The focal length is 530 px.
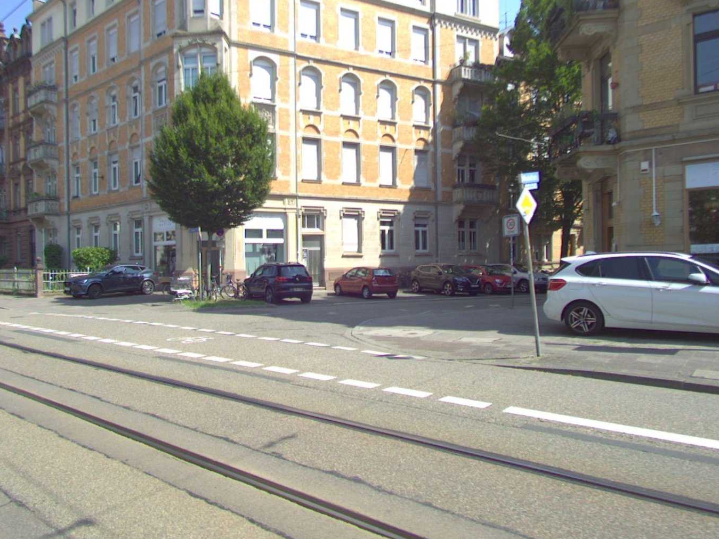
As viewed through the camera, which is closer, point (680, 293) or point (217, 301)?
point (680, 293)

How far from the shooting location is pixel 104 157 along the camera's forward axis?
3136 cm

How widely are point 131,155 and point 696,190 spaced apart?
89.1 ft

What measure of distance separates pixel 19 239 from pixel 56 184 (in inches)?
300

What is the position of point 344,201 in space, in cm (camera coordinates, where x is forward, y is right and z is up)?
(3040, -88, 379)

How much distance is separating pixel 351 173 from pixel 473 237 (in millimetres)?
10076

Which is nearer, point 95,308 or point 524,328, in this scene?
point 524,328

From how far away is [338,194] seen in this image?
30185 millimetres

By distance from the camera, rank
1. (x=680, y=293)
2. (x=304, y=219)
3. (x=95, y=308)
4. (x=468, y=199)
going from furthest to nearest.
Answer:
(x=468, y=199) > (x=304, y=219) > (x=95, y=308) > (x=680, y=293)

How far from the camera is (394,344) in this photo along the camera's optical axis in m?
10.6

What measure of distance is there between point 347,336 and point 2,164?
140 ft

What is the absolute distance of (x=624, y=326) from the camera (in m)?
10.4

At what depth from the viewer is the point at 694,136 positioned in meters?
14.1

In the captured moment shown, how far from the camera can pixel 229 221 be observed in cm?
2090

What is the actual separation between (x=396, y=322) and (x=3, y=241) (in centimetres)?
4206

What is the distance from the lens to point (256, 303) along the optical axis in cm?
2010

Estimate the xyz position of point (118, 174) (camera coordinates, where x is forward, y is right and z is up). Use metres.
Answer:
(30.47, -14.39, 5.49)

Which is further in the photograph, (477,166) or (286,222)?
(477,166)

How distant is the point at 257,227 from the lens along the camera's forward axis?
2760 cm

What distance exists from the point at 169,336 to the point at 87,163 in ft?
88.2

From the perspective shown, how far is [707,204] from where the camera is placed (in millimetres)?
14211

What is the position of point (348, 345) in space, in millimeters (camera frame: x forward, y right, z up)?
(10327, -227, -1426)

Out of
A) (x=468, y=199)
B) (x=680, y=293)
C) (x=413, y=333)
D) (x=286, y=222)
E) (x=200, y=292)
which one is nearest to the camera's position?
(x=680, y=293)
